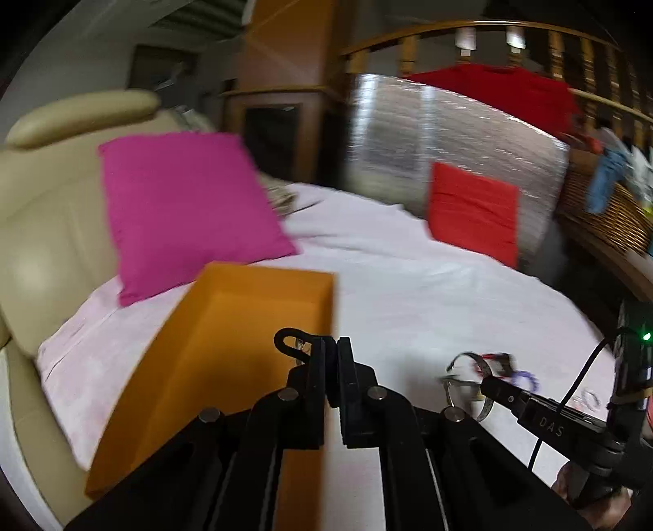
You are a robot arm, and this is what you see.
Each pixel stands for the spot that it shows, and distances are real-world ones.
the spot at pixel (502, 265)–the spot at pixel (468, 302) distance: 352 mm
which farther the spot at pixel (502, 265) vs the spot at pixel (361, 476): the spot at pixel (502, 265)
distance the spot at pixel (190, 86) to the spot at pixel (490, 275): 4821 mm
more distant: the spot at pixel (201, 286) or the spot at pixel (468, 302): the spot at pixel (468, 302)
